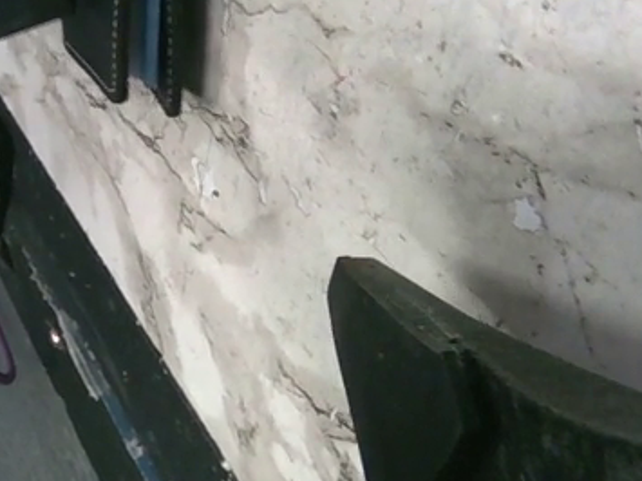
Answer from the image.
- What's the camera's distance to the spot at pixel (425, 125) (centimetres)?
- Around 15.9 cm.
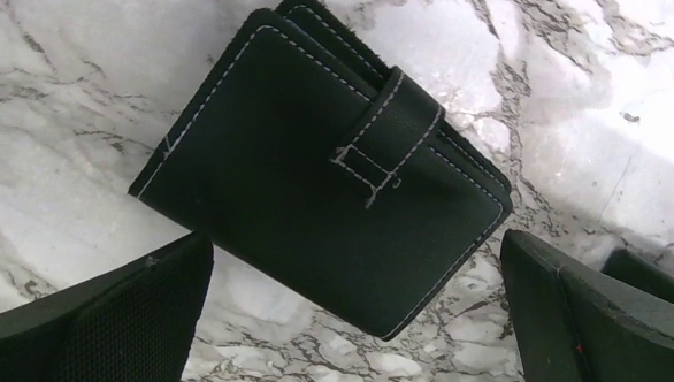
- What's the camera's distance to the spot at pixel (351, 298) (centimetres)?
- Around 17.1 cm.
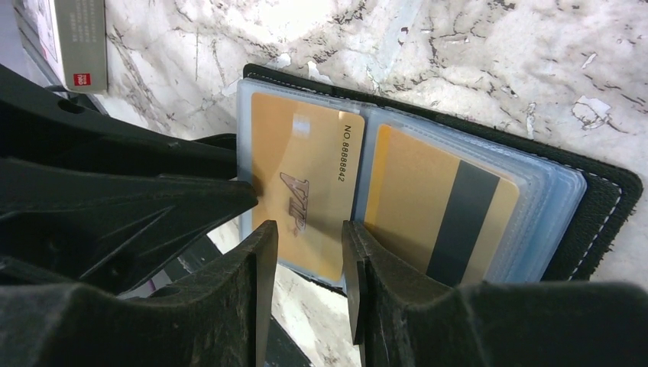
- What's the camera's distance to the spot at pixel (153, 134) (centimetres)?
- Around 15.3 cm.
